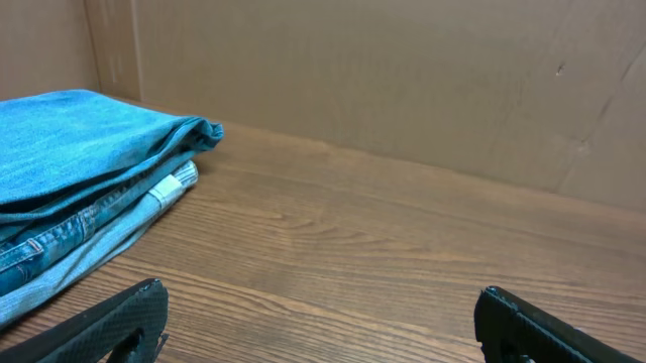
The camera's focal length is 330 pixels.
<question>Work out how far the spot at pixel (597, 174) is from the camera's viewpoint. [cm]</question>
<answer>58.8 centimeters</answer>
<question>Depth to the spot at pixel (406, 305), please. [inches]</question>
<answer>12.4 inches</answer>
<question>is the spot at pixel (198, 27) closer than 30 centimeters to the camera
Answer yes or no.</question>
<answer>no</answer>
